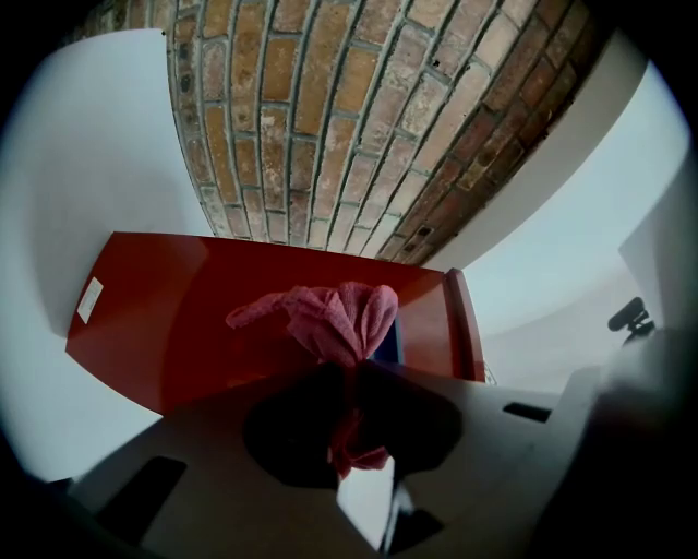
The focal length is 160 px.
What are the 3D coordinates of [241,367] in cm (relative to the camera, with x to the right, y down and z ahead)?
(-8.7, 7.1, 11.1)

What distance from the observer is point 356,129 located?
0.227 meters

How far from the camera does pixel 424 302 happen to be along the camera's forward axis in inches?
7.38

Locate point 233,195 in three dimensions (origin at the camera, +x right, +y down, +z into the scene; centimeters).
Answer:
(-27.7, -20.8, 32.6)

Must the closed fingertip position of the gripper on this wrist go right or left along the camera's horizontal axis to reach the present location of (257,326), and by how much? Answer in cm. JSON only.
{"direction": "left", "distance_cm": 9.0}

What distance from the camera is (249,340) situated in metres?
0.122

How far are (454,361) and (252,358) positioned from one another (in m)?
0.212

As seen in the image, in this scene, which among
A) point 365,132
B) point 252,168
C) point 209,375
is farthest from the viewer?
point 252,168

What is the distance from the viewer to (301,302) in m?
0.107

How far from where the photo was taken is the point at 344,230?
1.478 feet

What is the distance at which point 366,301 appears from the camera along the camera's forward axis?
0.110 metres

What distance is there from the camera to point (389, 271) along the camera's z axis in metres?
0.193

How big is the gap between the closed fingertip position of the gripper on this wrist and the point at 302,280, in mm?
90

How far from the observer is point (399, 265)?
20.2 centimetres

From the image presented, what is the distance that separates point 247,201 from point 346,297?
40.1 centimetres

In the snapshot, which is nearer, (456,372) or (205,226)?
(456,372)

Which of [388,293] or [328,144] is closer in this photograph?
[388,293]

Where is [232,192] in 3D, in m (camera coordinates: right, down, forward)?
(-0.275, -0.212, 0.318)

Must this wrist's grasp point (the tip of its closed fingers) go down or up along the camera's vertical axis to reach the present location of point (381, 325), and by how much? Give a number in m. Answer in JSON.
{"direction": "up", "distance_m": 0.022}

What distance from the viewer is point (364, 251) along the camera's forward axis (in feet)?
1.739

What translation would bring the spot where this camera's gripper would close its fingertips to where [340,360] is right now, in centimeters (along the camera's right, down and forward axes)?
(-1.2, -0.1, -1.1)

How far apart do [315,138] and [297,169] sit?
0.076 meters

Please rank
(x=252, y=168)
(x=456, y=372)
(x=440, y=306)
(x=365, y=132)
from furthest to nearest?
(x=252, y=168), (x=365, y=132), (x=440, y=306), (x=456, y=372)

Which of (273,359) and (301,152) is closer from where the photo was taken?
(273,359)

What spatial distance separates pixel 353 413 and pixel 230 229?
0.544 meters

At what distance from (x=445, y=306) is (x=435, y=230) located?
0.327 meters

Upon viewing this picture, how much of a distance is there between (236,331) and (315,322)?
3.12 inches
